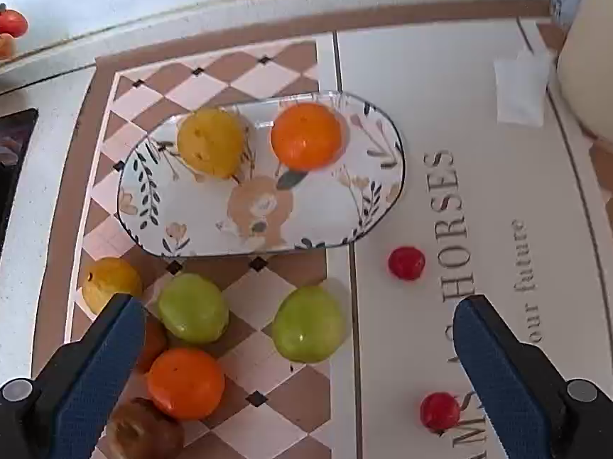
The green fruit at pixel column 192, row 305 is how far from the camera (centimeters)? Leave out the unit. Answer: 33.3
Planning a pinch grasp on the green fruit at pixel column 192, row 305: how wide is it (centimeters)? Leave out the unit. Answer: 6.1
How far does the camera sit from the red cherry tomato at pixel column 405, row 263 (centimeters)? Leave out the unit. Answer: 34.2
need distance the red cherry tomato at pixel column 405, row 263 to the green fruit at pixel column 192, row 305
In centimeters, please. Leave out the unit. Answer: 17.3
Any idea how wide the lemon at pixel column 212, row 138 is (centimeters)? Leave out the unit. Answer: 6.2
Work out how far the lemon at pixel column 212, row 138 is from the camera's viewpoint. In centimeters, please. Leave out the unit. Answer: 38.5
